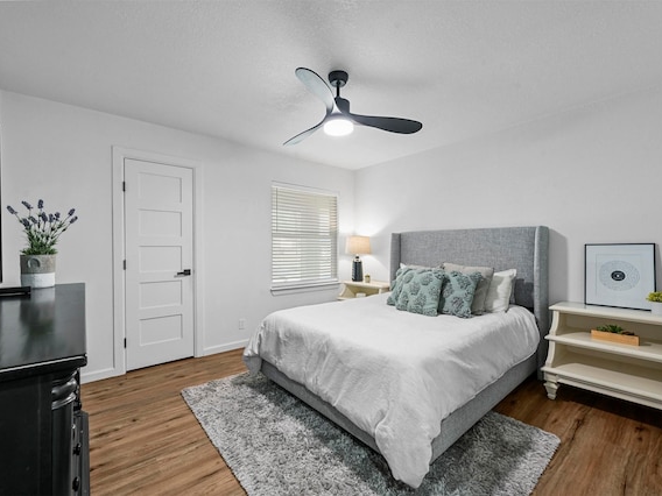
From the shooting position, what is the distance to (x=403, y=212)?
169 inches

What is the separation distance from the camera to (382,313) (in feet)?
8.71

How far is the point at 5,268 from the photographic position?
2.50 metres

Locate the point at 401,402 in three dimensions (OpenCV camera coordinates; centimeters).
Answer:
(34, 75, 155)

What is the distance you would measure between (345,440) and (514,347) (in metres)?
1.46

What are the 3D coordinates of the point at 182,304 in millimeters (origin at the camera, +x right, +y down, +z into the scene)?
(-1592, 607, 3422)

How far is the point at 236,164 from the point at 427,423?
3319 mm

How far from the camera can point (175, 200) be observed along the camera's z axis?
11.0ft

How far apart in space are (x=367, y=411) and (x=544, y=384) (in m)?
1.78

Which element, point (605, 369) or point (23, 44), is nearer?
point (23, 44)

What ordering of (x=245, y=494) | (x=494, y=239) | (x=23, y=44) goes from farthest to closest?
(x=494, y=239), (x=23, y=44), (x=245, y=494)

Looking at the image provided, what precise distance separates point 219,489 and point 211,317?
2.16m

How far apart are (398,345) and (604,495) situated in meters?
1.20

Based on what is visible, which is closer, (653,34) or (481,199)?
(653,34)

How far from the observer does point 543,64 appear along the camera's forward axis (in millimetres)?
2168

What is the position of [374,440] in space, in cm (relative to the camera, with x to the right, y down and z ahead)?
(24, 104, 172)

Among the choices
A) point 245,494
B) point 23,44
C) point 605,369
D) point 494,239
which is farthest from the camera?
point 494,239

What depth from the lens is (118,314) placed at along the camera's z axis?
303 cm

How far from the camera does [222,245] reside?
3.68 meters

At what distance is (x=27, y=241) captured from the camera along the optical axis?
2.58 metres

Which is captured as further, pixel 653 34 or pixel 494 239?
pixel 494 239

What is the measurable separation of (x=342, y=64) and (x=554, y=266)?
2606 mm

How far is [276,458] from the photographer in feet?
6.04
